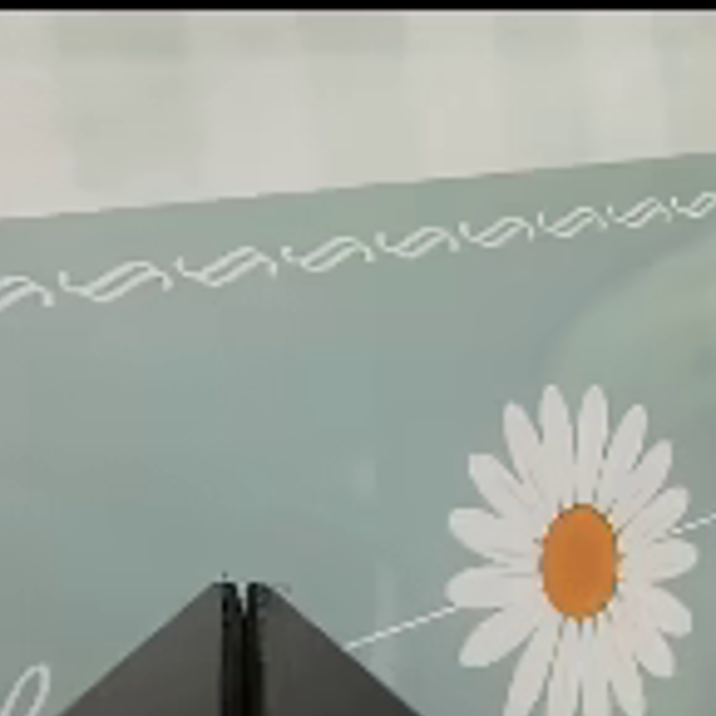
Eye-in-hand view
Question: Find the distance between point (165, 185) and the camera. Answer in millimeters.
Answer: 327 mm

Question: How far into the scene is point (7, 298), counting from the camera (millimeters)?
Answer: 296 mm

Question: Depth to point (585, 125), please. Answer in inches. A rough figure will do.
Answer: 17 in

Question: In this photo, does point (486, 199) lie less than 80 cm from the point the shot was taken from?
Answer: yep

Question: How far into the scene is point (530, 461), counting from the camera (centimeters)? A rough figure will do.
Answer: 40 cm

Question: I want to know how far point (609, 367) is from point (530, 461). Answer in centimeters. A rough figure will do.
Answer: 5 cm

